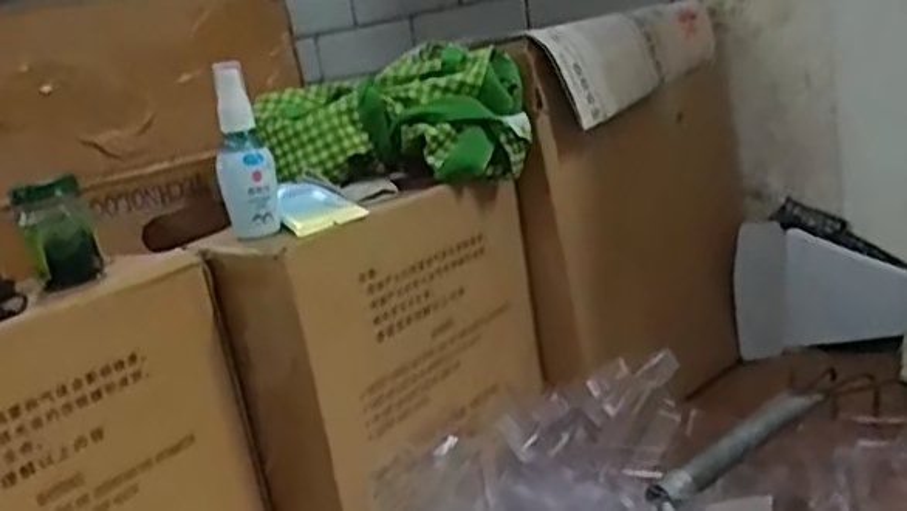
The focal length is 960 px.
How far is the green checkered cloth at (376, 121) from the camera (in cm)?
77.3
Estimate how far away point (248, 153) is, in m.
0.65
